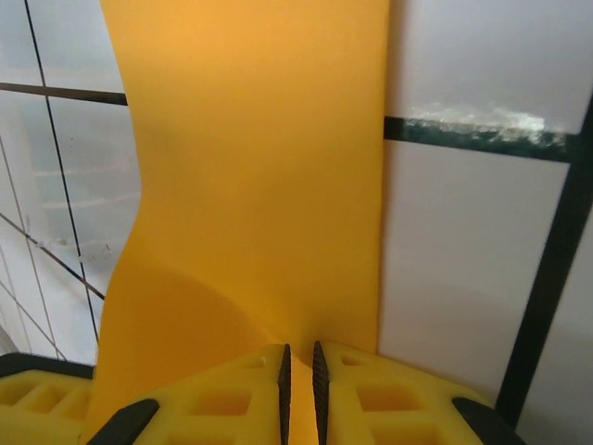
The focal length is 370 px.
[INFO] depth of the spot at 246,134: 9 cm.
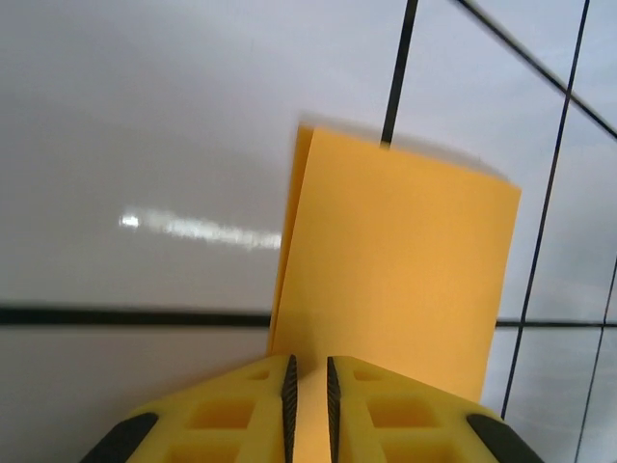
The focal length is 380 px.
[INFO] depth of the spot at 591,332: 21 cm.
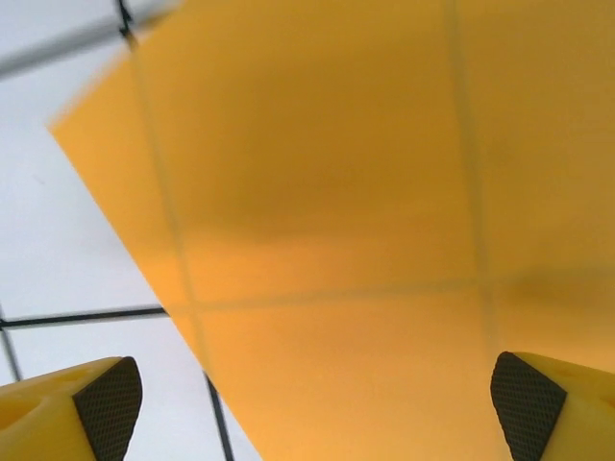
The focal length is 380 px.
[INFO] depth of the spot at 184,23: 12 cm.
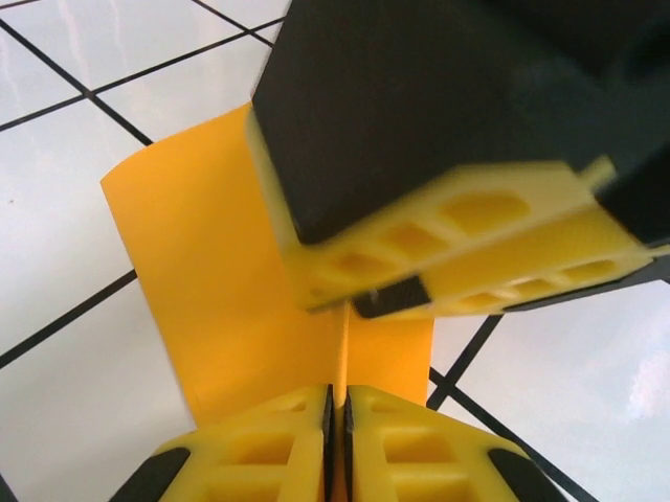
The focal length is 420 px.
[INFO] depth of the spot at 38,474: 10 cm.
